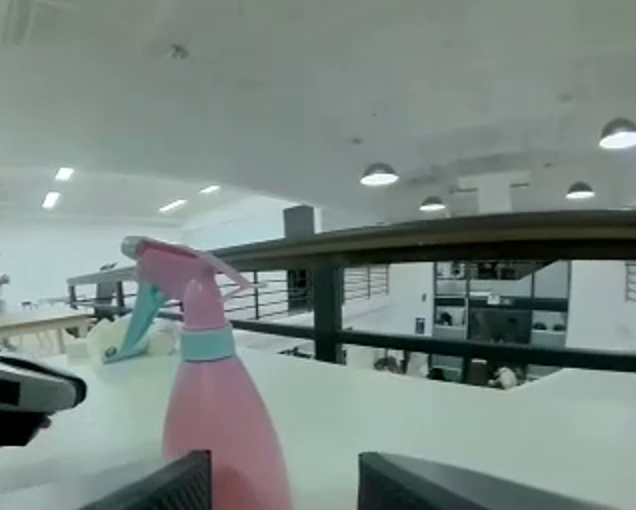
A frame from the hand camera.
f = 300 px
Tell me the distance from the viewpoint to the spot at (187, 299).
Answer:
4.9 in
Please estimate how far the spot at (89, 461) lies from the spot at (151, 429).
Answer:
3.3 in
Estimate the distance between the camera and the teal collar at (205, 341).
Answer:
4.5 in
